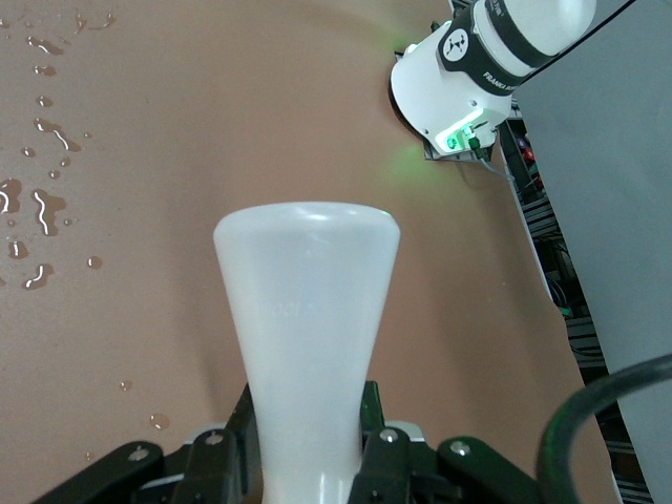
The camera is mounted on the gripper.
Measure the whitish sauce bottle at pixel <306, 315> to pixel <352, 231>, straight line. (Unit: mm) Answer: Approximately 27 mm.
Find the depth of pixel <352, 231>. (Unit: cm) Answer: Pixel <352, 231> sits about 11.7 cm away.
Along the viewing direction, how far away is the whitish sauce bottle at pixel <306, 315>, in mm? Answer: Its depth is about 116 mm.
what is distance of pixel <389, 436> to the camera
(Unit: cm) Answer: Close to 11.5 cm.
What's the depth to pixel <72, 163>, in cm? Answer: I'd estimate 34.2 cm.
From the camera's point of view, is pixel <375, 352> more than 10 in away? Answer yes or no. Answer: yes
